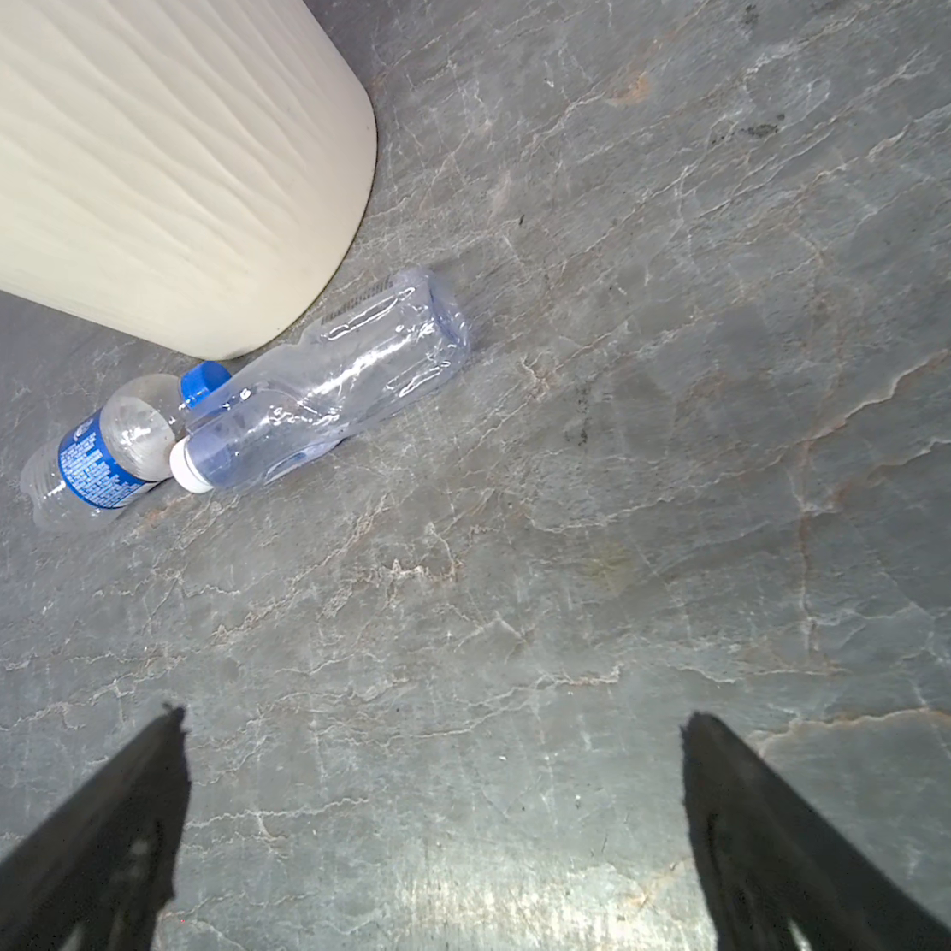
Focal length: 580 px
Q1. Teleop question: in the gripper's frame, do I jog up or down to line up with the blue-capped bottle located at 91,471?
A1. down

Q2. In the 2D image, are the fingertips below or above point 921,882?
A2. above

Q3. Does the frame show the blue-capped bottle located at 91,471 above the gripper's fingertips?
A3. yes

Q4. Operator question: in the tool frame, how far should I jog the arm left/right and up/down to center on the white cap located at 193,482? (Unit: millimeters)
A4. left by 133 mm, then down by 89 mm

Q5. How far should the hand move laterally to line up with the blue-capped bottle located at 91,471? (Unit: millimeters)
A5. left by 208 mm

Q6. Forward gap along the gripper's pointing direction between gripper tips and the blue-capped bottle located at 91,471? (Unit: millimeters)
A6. 244 mm

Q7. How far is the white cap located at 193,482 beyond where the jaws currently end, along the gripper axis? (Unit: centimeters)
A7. 21.6 cm

